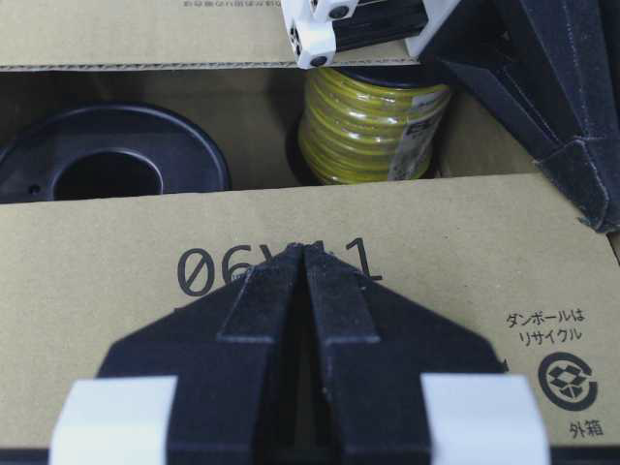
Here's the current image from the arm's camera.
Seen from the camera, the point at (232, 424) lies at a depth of 79 millimetres.
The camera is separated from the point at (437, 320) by 106 millimetres.
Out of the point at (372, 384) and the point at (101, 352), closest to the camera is the point at (372, 384).
